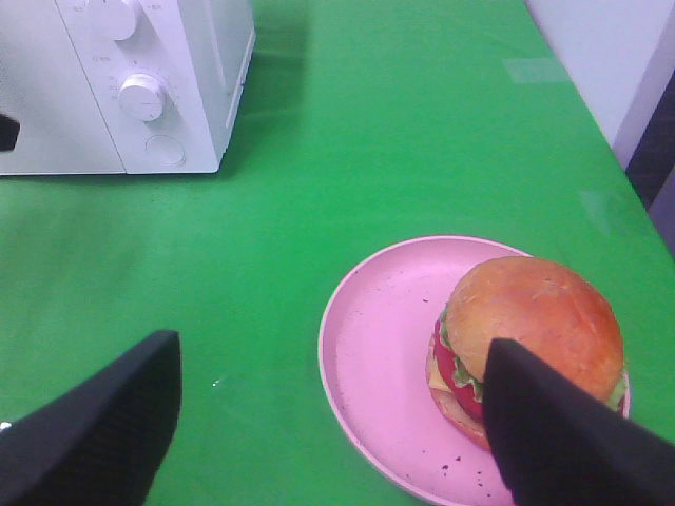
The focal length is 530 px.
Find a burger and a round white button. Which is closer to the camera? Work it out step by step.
Burger: at (531, 300), depth ≈ 31.4 cm
Round white button: at (113, 16), depth ≈ 39.0 cm
Compare the depths: 31.4 < 39.0
Closer to the camera: burger
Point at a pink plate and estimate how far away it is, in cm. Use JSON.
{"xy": [392, 295], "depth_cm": 43.3}
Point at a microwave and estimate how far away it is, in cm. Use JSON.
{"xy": [118, 86], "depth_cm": 44.8}
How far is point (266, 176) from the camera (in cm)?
53.6
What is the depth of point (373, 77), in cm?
64.7
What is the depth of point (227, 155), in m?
0.56
